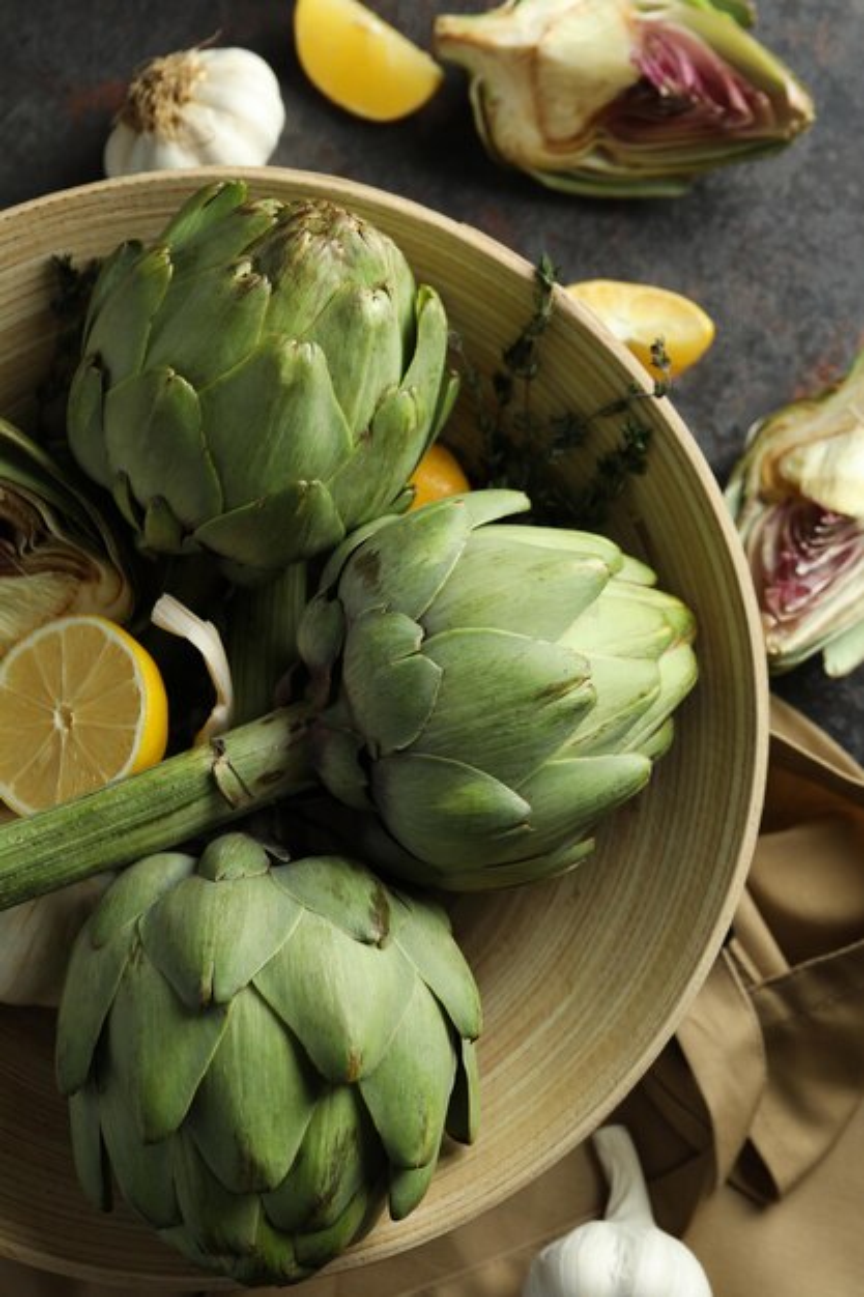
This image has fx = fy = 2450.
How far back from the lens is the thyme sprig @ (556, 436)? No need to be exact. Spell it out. seventy-one centimetres
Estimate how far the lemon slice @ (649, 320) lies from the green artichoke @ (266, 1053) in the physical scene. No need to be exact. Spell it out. thirty centimetres
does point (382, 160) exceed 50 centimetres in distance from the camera yep
